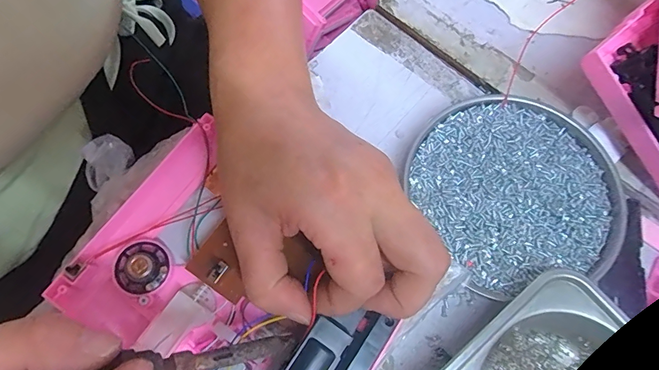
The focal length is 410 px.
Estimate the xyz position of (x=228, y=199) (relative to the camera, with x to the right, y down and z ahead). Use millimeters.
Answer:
(-48, 7, 196)

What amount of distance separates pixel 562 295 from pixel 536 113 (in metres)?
0.124

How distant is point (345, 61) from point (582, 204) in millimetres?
196

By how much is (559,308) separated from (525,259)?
0.118ft

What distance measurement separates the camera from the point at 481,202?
0.904ft

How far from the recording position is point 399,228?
176 millimetres

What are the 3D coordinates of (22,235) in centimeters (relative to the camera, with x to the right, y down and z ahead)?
(-23.2, 3.8, 31.2)

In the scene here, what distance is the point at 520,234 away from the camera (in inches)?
10.59

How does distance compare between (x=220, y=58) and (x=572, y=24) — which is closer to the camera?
(x=220, y=58)

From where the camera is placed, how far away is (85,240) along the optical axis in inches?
9.33

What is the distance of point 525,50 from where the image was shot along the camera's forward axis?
0.320 m

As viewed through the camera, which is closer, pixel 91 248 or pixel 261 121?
pixel 261 121

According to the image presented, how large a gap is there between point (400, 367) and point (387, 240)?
0.116m

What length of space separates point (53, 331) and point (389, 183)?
0.138 m

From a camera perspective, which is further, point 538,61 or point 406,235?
point 538,61

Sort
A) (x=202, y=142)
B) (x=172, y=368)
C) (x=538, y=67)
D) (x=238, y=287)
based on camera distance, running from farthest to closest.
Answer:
(x=538, y=67) > (x=202, y=142) > (x=238, y=287) > (x=172, y=368)

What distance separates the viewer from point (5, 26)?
18.9 cm

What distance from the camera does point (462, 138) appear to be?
28.4 cm

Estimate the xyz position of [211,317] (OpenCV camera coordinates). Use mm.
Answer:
(-64, 72, 224)

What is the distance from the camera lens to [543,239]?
26.7 cm

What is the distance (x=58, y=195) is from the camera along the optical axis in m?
0.314

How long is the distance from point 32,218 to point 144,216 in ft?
0.442

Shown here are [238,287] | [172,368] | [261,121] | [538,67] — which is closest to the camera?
[172,368]
